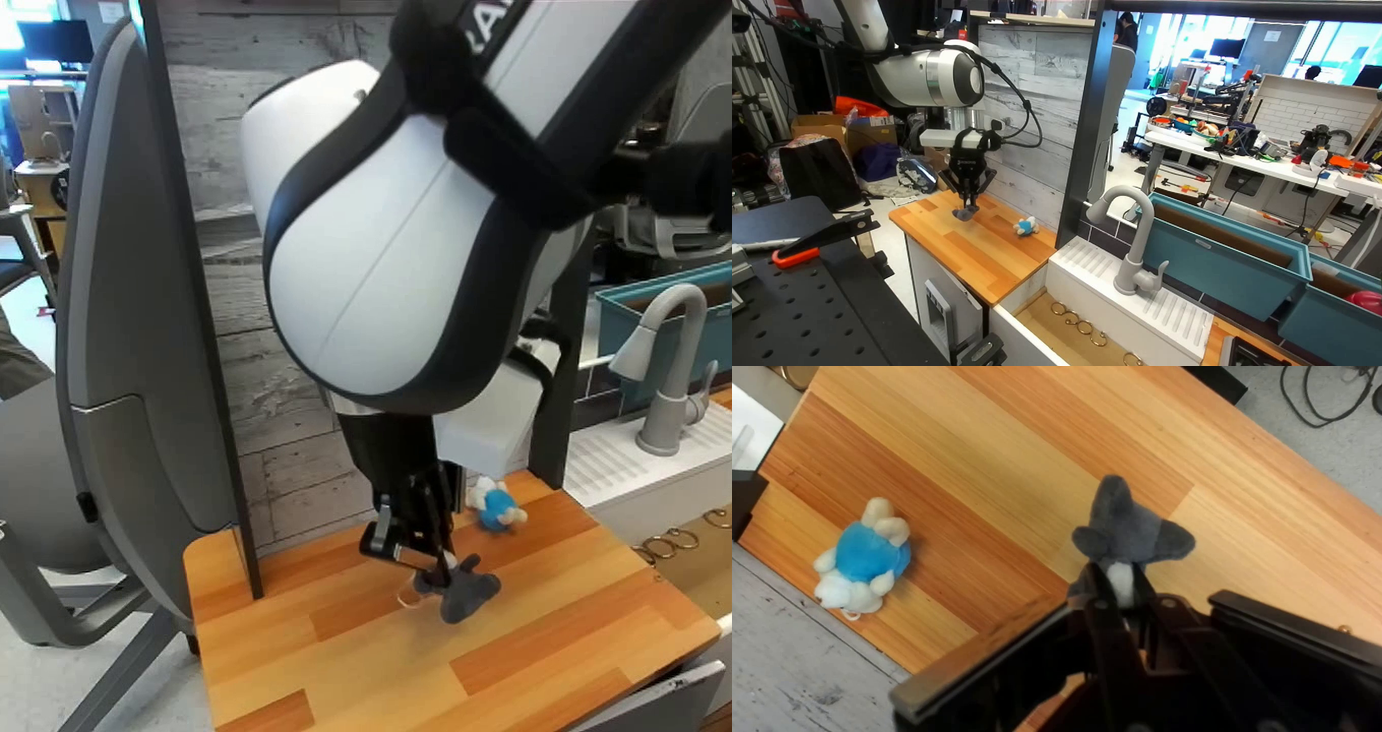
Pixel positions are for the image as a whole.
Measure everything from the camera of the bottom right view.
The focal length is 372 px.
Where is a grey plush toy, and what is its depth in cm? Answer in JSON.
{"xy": [1124, 528], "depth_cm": 17.2}
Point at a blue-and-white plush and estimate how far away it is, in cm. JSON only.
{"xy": [866, 555], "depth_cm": 20.8}
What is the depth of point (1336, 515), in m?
0.218
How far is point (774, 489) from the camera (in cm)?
24.2
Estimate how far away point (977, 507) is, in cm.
23.5
